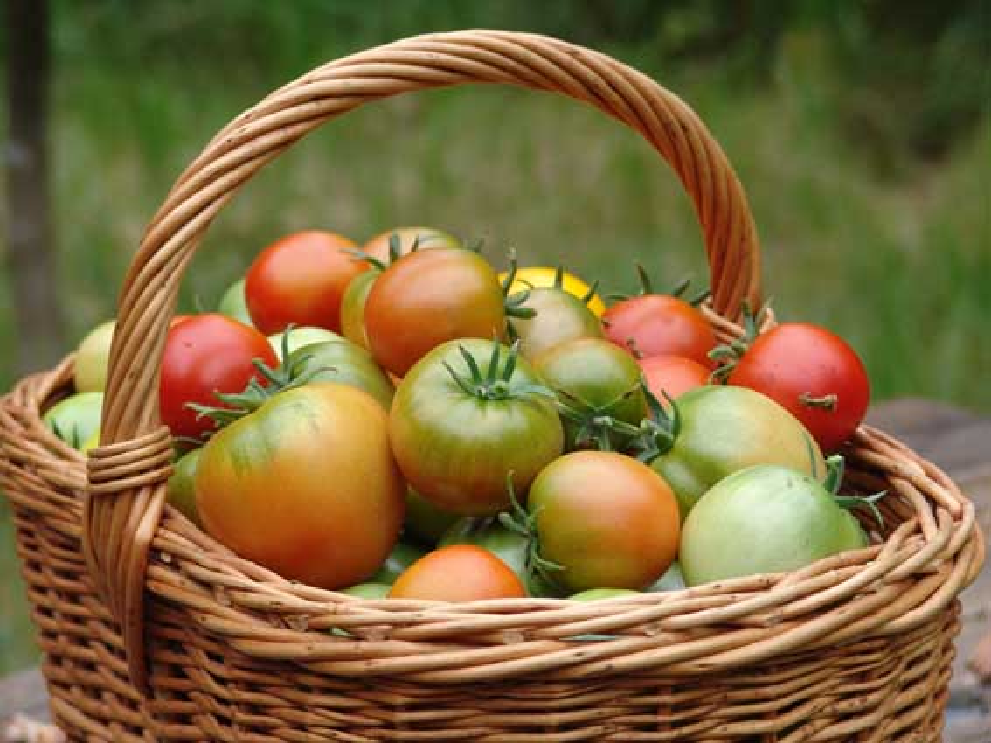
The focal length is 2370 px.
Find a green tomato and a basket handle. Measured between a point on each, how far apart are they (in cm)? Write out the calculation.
Green tomato: pixel (762, 527), depth ≈ 86.1 cm
Basket handle: pixel (278, 131), depth ≈ 90.2 cm
Offset across the image ≈ 23.3 cm
Depth offset = 90.2 - 86.1 = 4.1 cm
Distance = sqrt(offset across the image^2 + depth offset^2) = sqrt(23.3^2 + 4.1^2) = 23.7 cm
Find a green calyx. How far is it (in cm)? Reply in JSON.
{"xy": [493, 376], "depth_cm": 89.1}
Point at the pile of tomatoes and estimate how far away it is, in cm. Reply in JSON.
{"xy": [493, 430], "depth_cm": 88.1}
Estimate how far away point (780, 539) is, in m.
0.86
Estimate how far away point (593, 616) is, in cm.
81.0
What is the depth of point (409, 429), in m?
0.88
